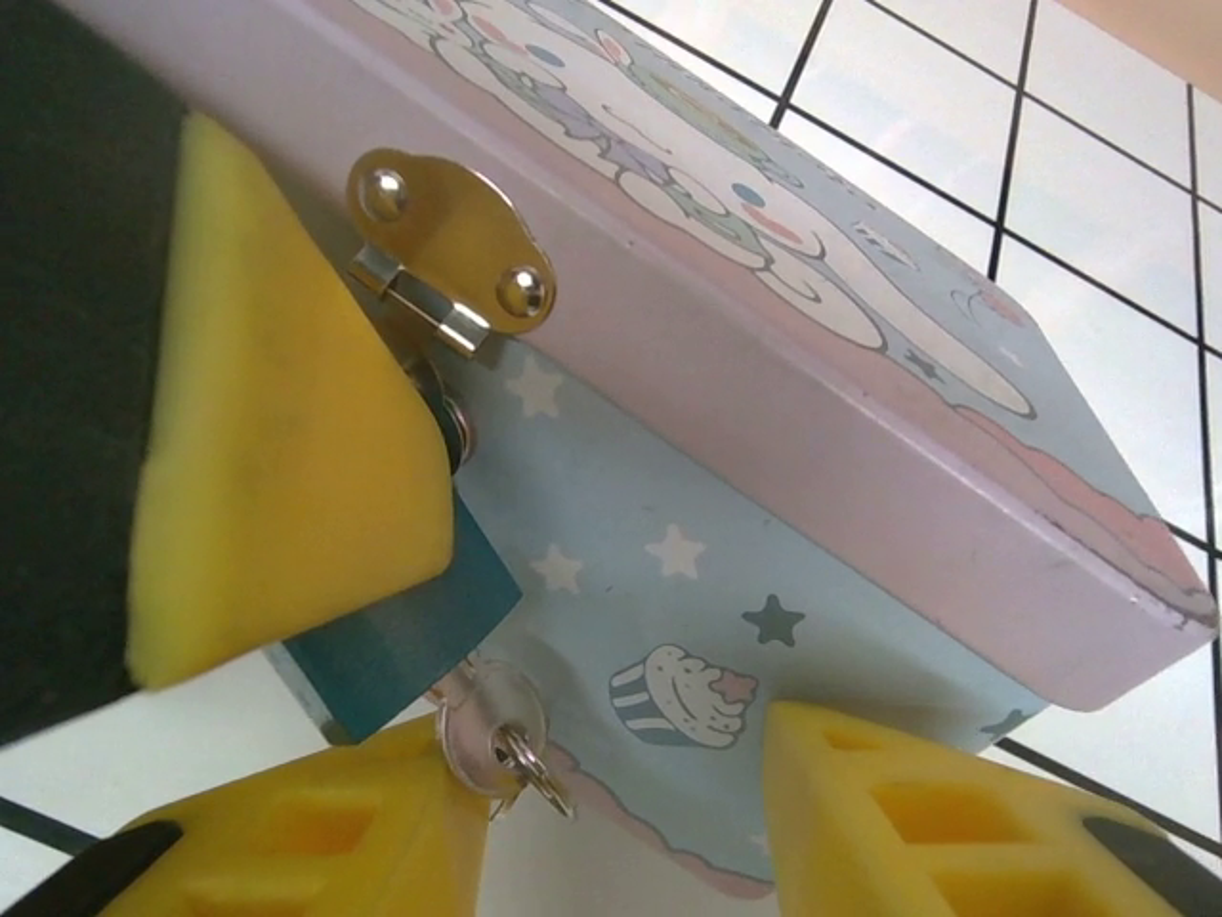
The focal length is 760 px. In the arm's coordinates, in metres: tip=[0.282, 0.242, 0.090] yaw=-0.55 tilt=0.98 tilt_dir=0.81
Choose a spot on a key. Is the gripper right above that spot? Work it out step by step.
Key: pixel (489, 707)
Spot straight below the gripper: (591, 761)
Gap right in the picture ≈ -0.018 m
Gap up in the picture ≈ 0.002 m
Picture right, in the arm's axes = (cos(yaw), sin(yaw)) = (cos(-0.55), sin(-0.55)) = (0.853, -0.523)
Picture up, in the arm's axes = (-sin(yaw), cos(yaw)) = (0.523, 0.853)
Move = gap right * picture right + gap up * picture up = -0.018 * (0.853, -0.523) + 0.002 * (0.523, 0.853) = (-0.014, 0.011) m
Goal = tip + move = (0.282, 0.242) + (-0.014, 0.011) = (0.268, 0.253) m
Length of the move = sqrt((-0.014)^2 + 0.011^2) = 0.018 m
Lined up (within 0.02 m)? 0.018 < 0.02, so yes
